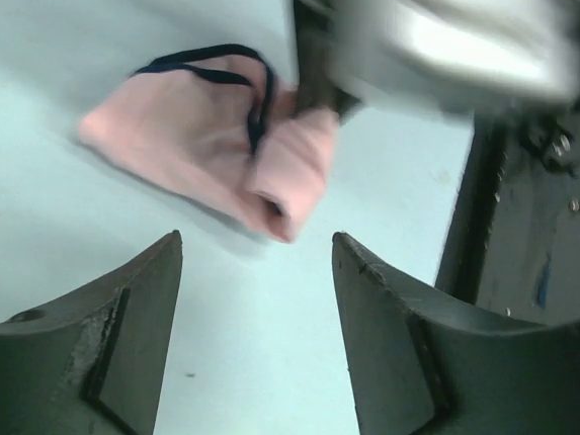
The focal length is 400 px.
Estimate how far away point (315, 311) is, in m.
0.24
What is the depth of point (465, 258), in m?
0.30
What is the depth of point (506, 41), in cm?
7.8
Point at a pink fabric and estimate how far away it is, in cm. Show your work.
Pixel: (170, 127)
Opposite edges: (120, 87), (326, 184)
Apparent span = sqrt((326 - 120)^2 + (184 - 87)^2) = 228 px
Actual span: about 13.5 cm
Depth = focal length * actual span / apparent span = 400 * 13.5 / 228 = 23.7 cm
